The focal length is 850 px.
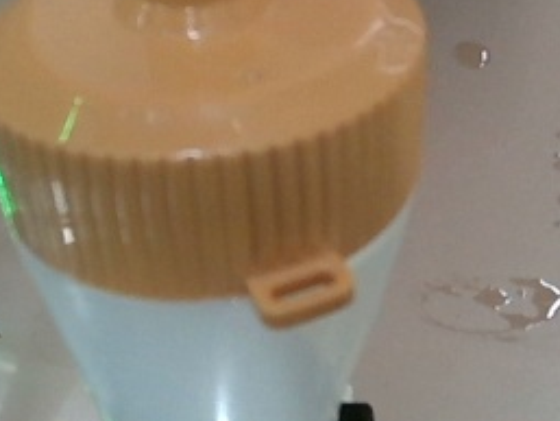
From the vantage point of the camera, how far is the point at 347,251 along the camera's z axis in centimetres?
8.5

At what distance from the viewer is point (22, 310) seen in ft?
2.090

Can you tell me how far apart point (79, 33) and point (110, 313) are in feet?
0.097

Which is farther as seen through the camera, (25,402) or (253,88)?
(25,402)

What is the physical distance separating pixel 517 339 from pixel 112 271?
0.397m

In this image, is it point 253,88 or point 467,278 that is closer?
point 253,88

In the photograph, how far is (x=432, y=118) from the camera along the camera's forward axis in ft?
1.095

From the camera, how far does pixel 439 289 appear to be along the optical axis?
1.424 ft

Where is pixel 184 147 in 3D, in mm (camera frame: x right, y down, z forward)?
(-8, -6, 75)

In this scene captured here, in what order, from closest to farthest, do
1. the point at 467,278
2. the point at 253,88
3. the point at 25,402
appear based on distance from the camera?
the point at 253,88, the point at 467,278, the point at 25,402

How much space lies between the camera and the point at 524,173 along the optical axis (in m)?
0.343

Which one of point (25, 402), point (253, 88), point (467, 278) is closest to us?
point (253, 88)

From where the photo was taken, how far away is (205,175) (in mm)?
75

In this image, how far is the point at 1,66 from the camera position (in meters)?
0.088

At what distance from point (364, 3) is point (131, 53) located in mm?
25

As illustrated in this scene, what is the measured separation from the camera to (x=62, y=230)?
0.084 m

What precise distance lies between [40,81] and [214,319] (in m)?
0.030

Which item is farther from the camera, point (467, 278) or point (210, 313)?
point (467, 278)

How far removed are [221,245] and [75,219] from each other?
1.4 centimetres

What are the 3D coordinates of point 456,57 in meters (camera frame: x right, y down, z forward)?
(0.065, -0.056, 0.304)

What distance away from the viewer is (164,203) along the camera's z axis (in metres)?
0.078

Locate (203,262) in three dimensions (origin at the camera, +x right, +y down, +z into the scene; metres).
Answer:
(-0.007, 0.005, 0.082)

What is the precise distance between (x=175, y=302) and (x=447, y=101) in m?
0.255
